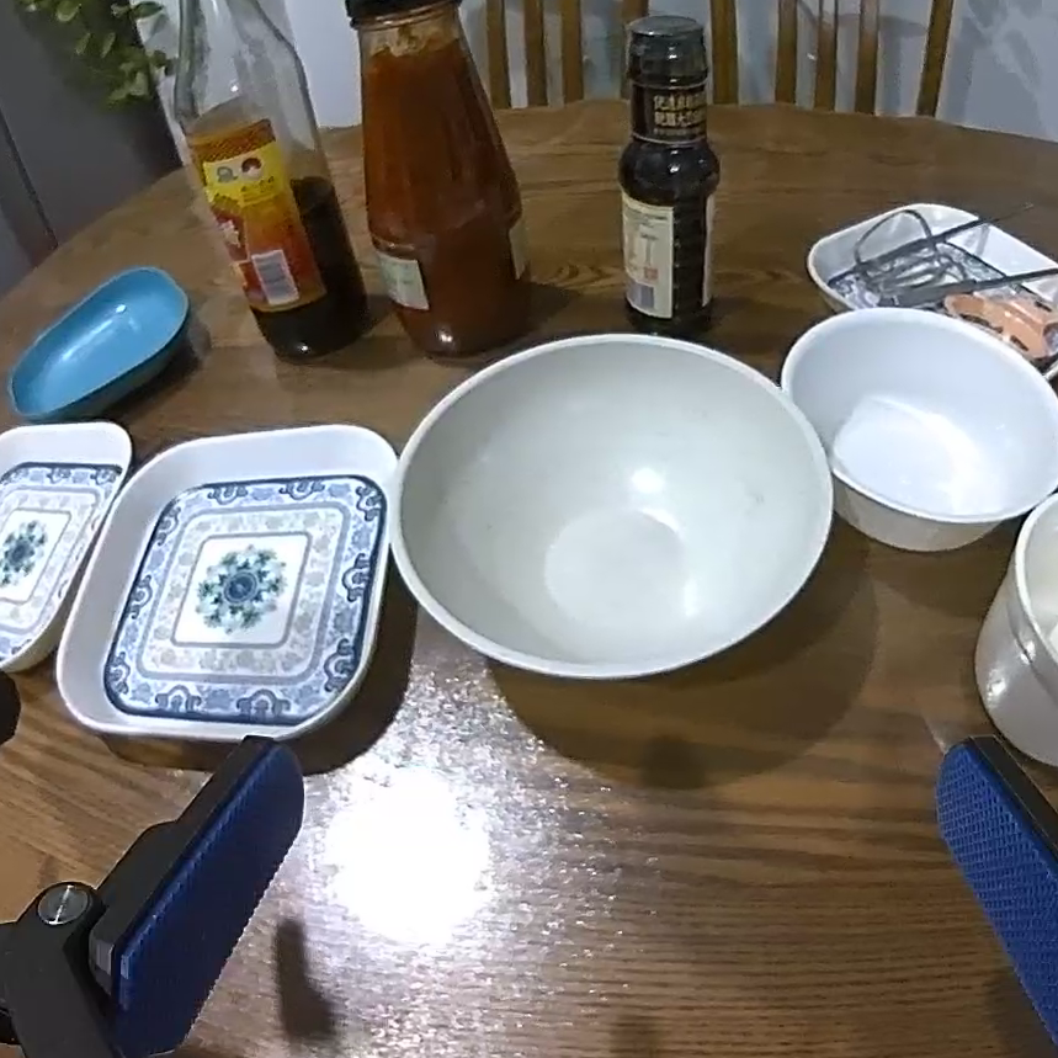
If every pixel's x were replaced by width minus x, which side would the white tray seen at [228, 610] land on, right or left?
Right.

Would it be wrong to say the white tray seen at [228, 610] is in the left half of the picture?
No.

